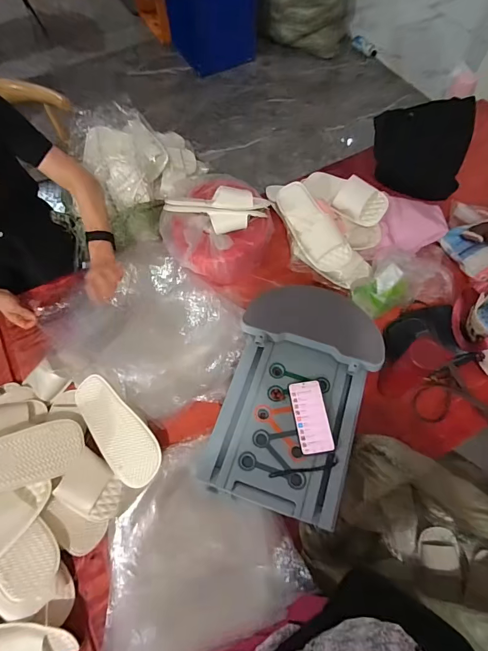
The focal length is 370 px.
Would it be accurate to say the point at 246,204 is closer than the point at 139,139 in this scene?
Yes

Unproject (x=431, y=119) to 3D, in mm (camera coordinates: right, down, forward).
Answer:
(568, -624, 1109)

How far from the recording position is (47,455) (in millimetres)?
776

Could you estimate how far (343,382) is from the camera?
898 millimetres

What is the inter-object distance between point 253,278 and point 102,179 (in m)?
0.539

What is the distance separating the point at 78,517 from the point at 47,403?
0.995 feet

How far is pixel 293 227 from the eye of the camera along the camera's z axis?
3.490 feet

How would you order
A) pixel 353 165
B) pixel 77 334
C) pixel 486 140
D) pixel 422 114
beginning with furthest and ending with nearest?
pixel 486 140 > pixel 353 165 > pixel 422 114 > pixel 77 334

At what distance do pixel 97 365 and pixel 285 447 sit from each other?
502mm

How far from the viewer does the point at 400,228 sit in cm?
121.2

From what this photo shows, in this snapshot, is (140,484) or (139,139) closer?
(140,484)

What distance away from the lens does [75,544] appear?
0.735m

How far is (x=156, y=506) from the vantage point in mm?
812

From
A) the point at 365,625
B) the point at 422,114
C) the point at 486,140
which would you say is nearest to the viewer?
the point at 365,625

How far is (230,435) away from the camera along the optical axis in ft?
2.789

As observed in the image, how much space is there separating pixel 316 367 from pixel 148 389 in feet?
1.365

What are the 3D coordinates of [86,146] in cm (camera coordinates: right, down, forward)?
(-50.5, -57.3, 117.4)

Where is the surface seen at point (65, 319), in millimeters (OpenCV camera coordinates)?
(-490, -18, 1004)

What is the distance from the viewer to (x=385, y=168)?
4.077 ft

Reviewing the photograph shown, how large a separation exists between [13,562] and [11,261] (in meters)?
0.827

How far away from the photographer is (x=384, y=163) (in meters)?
1.240

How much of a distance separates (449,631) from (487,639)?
1.719 feet

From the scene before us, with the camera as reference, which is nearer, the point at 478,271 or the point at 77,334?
the point at 77,334
